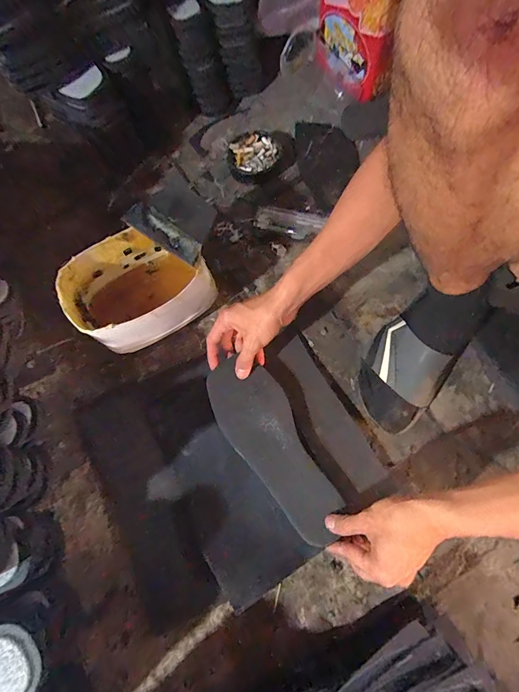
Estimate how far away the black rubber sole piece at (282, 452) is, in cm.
47.8
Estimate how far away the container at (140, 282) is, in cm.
52.1
